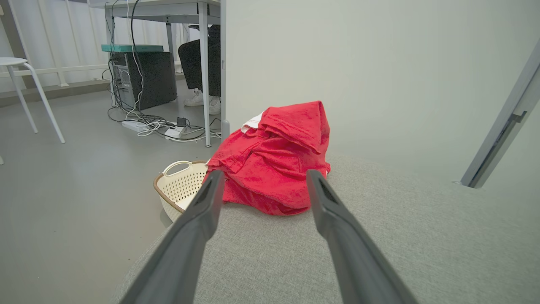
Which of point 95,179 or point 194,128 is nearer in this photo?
point 95,179

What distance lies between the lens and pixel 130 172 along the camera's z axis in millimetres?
1045

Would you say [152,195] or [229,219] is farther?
[152,195]

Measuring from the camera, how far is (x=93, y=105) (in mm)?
1876

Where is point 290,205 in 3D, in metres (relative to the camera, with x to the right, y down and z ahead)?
(0.025, 0.057, 0.263)

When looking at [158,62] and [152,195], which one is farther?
[158,62]

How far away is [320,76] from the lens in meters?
0.757

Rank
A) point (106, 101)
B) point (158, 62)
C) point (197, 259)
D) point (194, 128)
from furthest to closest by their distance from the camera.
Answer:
point (106, 101) → point (158, 62) → point (194, 128) → point (197, 259)

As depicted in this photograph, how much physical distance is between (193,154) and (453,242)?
1.235 m

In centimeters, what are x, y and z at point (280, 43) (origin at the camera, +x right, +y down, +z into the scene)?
(3.5, -44.1, 76.7)

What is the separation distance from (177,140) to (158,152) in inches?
7.42

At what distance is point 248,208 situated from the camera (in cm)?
30.8

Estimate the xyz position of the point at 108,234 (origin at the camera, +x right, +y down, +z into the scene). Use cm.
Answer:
(-57.7, 25.9, 71.3)

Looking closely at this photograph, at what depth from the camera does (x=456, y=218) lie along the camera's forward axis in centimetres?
30.5

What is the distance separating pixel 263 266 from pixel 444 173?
0.777 metres

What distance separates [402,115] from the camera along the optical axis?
27.23 inches

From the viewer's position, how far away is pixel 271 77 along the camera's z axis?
835 mm

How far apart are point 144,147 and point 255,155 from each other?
1261 mm

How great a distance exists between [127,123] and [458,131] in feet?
6.148

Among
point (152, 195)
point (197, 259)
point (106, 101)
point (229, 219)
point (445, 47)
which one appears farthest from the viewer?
point (106, 101)

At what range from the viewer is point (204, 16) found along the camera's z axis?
1.055m

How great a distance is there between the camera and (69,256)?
625mm

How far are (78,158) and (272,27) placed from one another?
1.212 meters
